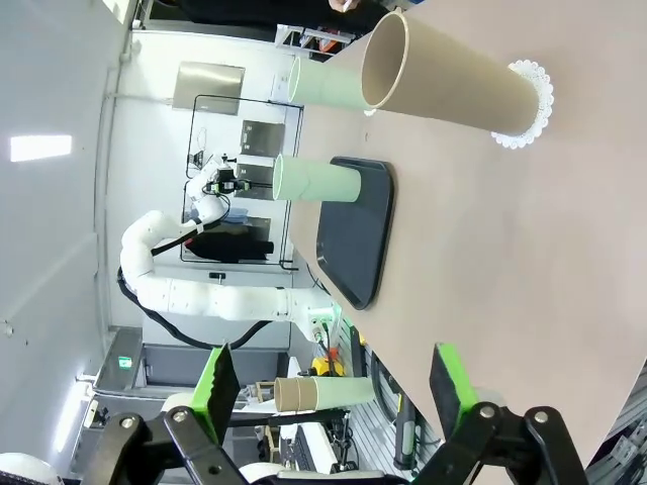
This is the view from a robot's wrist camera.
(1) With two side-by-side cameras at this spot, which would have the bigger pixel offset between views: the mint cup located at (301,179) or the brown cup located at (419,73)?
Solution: the brown cup
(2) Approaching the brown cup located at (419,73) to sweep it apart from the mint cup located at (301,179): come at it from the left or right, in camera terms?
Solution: left
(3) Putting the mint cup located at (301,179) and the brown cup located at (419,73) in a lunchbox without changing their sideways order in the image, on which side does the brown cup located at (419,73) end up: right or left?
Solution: right
